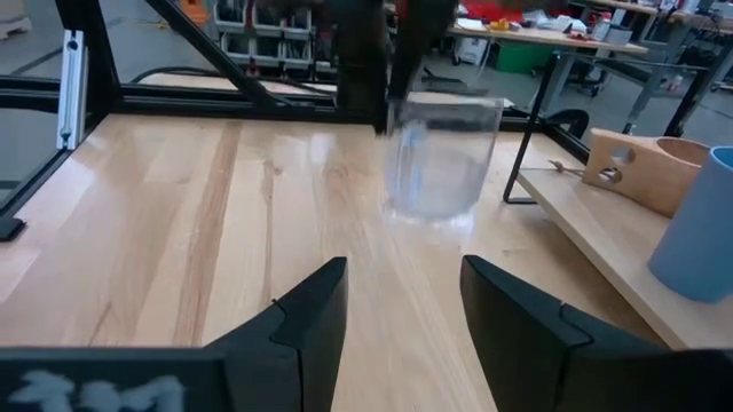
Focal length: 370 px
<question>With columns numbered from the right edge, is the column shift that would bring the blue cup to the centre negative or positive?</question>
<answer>Positive.</answer>
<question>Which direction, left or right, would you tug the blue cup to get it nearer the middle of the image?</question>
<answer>Left.</answer>
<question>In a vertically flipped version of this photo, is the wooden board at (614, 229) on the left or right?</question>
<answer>Right.</answer>
